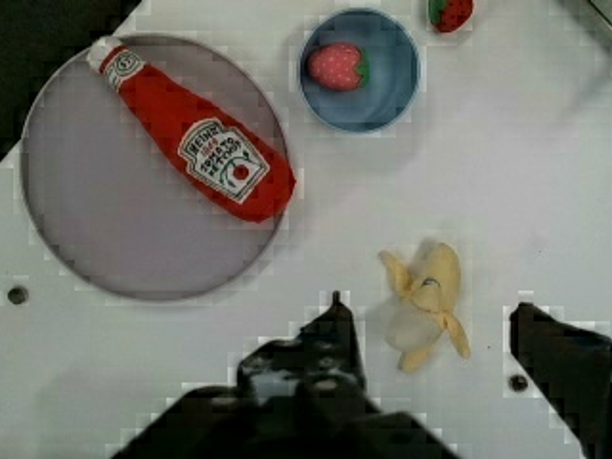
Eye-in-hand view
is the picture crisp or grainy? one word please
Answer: grainy
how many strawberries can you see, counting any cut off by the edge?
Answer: two strawberries
Checking: how far is the banana @ (425, 308) from my camera right now (millimeters)?
Answer: 564
What depth would a depth sensor at the camera report for the surface at (163, 136) (millimeters)?
Answer: 518
Determine whether the surface at (199, 425) is positioned at a distance of less than 200 millimetres from the camera.
Answer: Yes.
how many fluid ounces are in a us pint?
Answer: there are 16 us fluid ounces in a us pint.
How far off is the surface at (161, 178) from whoever took this picture (millimeters)?
Answer: 560
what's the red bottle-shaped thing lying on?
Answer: it's lying on a round greyish plate.
